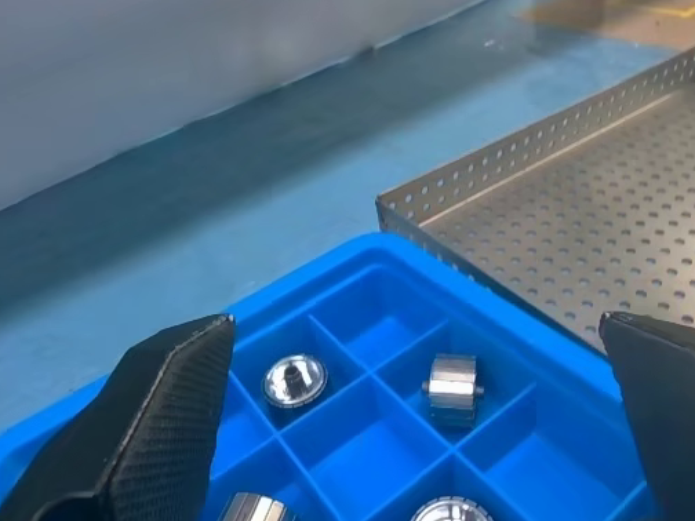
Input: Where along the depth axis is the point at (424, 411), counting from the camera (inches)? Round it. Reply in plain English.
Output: The point at (424, 411) sits 10 in from the camera.
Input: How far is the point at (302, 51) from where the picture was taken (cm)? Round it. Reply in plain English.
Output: In camera coordinates, the point at (302, 51) has a depth of 70 cm.
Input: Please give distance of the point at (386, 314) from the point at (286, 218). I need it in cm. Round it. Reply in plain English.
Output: The Euclidean distance from the point at (386, 314) to the point at (286, 218) measures 18 cm.
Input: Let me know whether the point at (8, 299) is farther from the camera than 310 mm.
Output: Yes
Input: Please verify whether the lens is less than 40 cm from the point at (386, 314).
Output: Yes
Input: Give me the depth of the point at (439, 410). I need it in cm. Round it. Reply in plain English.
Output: The point at (439, 410) lies at roughly 25 cm from the camera.
